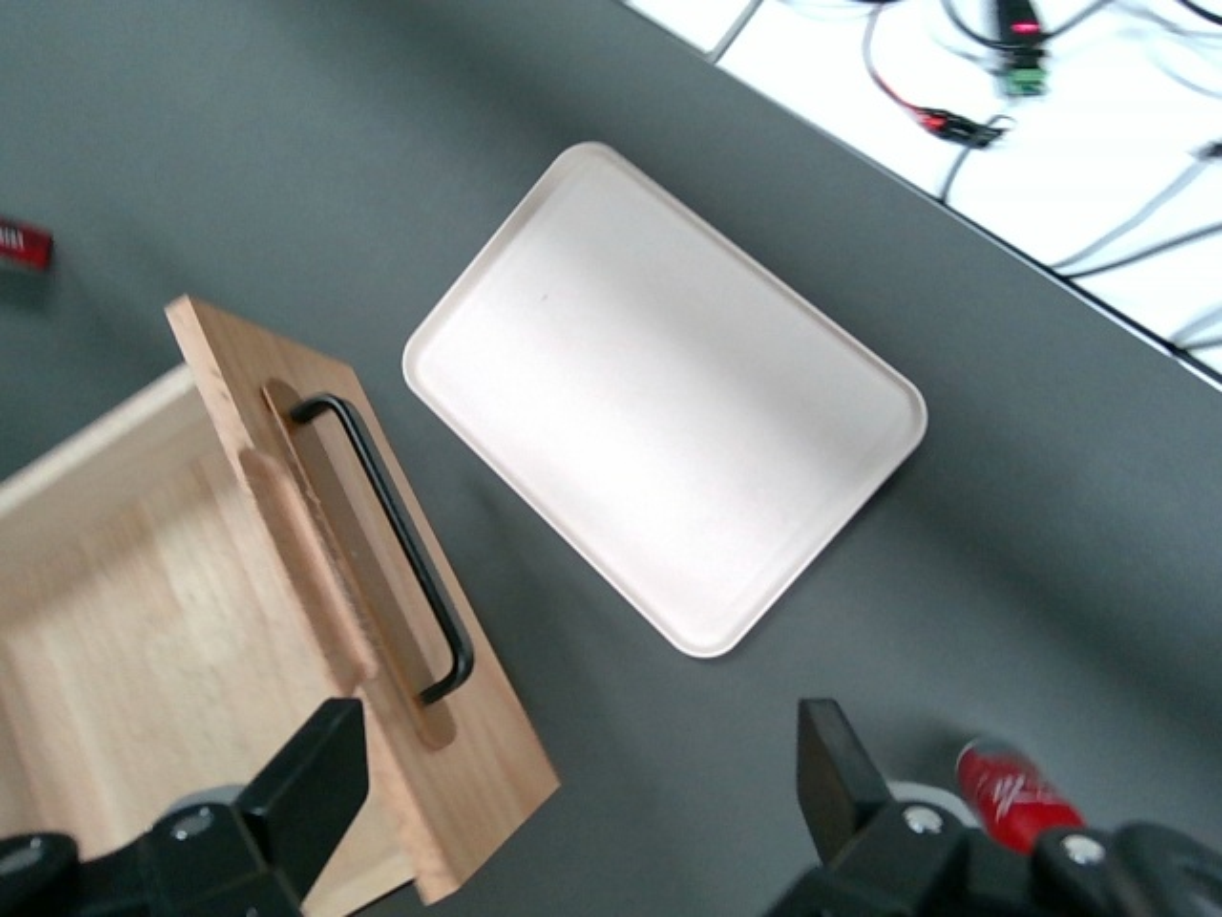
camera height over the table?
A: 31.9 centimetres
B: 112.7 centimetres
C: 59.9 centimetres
C: 59.9 centimetres
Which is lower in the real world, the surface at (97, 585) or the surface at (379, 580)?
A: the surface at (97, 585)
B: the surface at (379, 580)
A: the surface at (97, 585)
